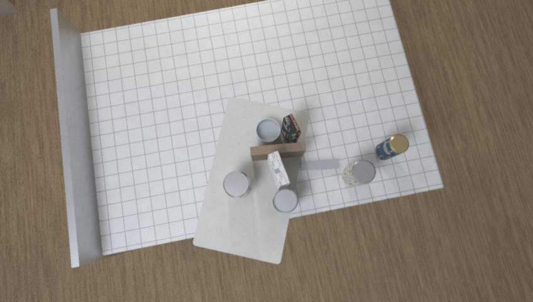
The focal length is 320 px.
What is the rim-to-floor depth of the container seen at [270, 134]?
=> ~3 cm
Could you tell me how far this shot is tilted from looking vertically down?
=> ~10°
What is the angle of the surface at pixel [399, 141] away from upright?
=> ~90°
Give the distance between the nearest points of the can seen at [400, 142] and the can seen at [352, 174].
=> ~6 cm
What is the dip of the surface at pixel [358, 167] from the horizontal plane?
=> ~1°
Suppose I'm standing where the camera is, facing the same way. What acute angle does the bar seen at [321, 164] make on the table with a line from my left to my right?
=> ~4°
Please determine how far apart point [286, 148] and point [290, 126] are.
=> ~8 cm
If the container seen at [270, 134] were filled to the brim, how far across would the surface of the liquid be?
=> ~7 cm
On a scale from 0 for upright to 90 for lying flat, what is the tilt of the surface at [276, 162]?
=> ~90°
